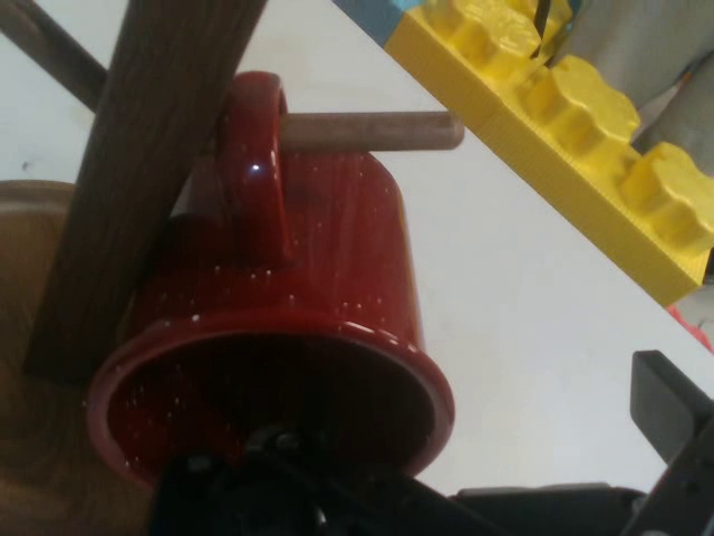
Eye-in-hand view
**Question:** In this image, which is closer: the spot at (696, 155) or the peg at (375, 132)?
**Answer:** the peg at (375, 132)

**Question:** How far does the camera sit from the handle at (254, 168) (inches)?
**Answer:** 5.9 inches

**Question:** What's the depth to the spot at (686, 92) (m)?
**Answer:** 0.816 meters

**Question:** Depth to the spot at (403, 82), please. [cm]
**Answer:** 47.7 centimeters

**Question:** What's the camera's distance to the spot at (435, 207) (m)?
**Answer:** 0.416 meters

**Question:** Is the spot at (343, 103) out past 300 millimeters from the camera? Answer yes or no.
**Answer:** yes

